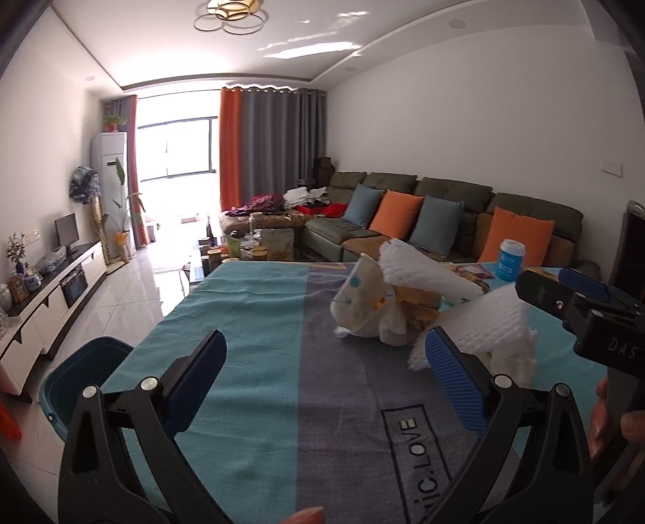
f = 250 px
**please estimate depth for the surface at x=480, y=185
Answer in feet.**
4.8

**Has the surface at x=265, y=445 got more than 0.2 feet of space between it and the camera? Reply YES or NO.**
YES

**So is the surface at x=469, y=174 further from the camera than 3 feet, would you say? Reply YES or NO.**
YES

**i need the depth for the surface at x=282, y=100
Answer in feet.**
10.0

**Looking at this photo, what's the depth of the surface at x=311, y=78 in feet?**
9.2

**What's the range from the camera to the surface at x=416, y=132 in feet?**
6.4

